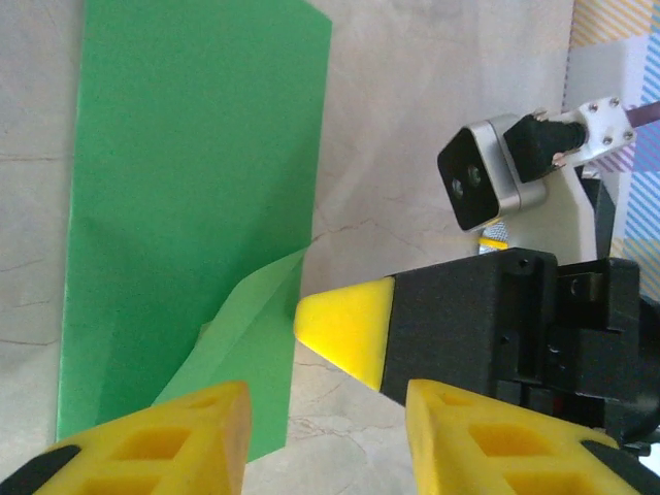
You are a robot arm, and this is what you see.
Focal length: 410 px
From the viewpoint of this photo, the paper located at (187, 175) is 5.5in away.
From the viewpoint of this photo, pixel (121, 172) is 4.8in away.
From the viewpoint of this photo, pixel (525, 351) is 5.0in away.
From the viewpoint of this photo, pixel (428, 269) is 5.0in away.
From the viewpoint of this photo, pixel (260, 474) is 7.1in away.
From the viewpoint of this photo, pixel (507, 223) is 6.7in away.
